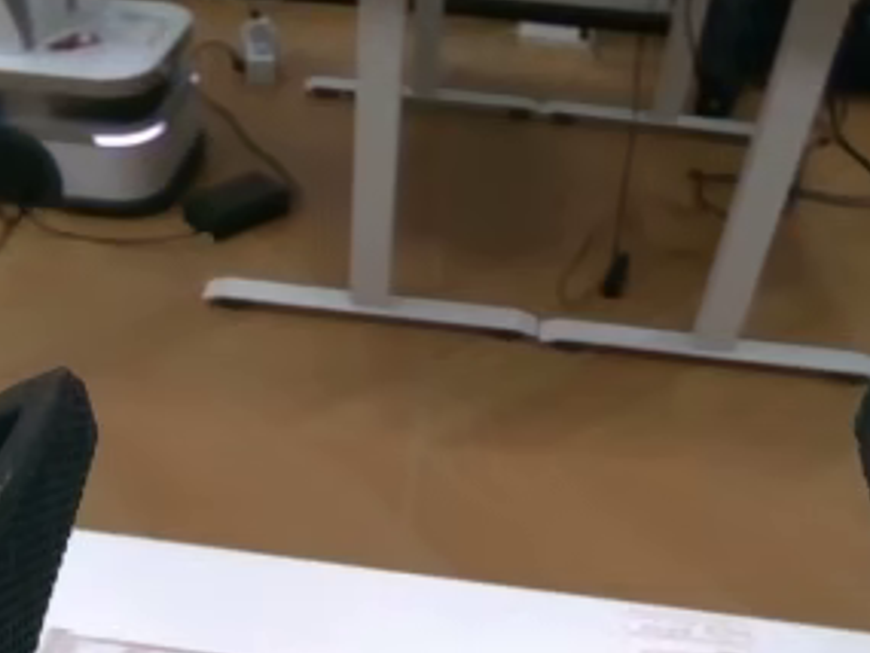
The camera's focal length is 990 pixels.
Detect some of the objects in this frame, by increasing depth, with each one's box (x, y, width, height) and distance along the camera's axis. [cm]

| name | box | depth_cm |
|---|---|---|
| black power adapter | [183, 171, 110, 70] | 193.0 |
| white power strip | [241, 12, 37, 73] | 251.9 |

